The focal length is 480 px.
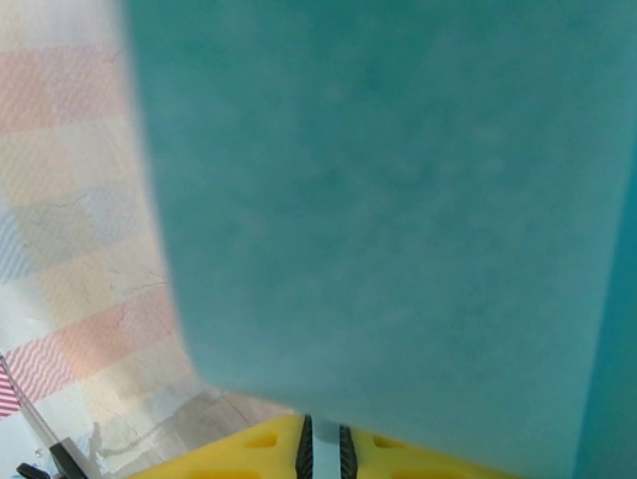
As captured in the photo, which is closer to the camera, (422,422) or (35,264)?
(422,422)

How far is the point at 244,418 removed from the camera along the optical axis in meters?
0.126

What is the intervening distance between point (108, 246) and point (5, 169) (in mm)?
103

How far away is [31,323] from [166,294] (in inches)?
9.72

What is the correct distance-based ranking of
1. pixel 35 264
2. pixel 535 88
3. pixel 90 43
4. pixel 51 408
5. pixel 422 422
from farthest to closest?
pixel 51 408 > pixel 35 264 > pixel 90 43 > pixel 422 422 > pixel 535 88

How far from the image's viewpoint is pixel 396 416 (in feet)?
0.241

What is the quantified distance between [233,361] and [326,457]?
3.1 cm

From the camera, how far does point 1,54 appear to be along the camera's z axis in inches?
6.51

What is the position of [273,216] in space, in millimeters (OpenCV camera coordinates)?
(-7, -3, 72)

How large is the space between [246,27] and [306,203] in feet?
0.081

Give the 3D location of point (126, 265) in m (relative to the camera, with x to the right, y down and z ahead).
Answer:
(-0.060, 0.008, 0.151)

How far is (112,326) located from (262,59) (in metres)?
0.152

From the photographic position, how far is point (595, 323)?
0.050m

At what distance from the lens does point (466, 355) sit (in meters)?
0.062

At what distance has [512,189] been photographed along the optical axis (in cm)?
5.1

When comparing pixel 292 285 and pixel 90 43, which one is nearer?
pixel 292 285

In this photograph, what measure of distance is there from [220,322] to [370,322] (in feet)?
0.096

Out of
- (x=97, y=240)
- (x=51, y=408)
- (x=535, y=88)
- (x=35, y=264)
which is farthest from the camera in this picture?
(x=51, y=408)

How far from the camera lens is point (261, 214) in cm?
7.3

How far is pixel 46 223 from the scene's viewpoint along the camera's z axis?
201 mm

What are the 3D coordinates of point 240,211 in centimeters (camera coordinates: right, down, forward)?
(-1.2, -0.4, 7.4)

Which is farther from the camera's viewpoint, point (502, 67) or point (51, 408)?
point (51, 408)

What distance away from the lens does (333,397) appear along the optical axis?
7.9 cm
